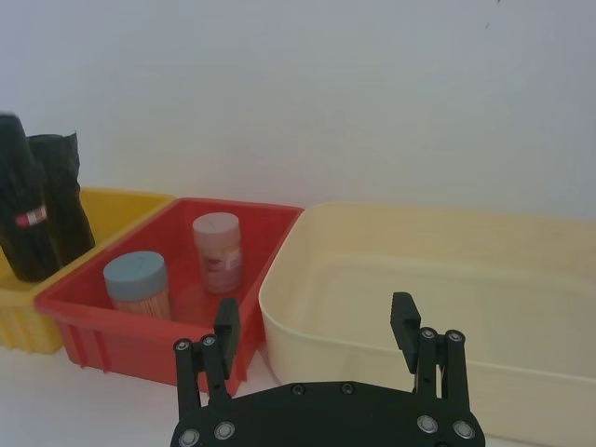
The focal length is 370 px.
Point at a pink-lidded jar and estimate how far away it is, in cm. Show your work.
Location: (216, 230)
Opposite edges: (199, 255), (240, 250)
Span in the image = √((240 - 199)² + (255 - 250)²) = 41 px
Real span ≈ 4.2 cm
Depth = focal length · real span / span in the image = 370 · 4.2 / 41 = 37.9 cm
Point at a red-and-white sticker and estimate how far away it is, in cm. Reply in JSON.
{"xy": [35, 216], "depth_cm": 34.7}
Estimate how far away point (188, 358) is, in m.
0.137
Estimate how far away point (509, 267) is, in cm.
43.8
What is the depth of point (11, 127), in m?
0.317
